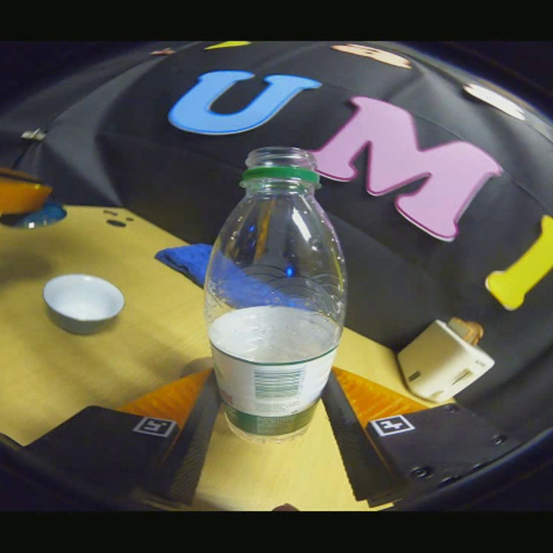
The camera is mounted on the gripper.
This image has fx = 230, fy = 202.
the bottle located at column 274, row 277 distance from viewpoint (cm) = 8.8
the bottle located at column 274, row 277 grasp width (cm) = 6.2
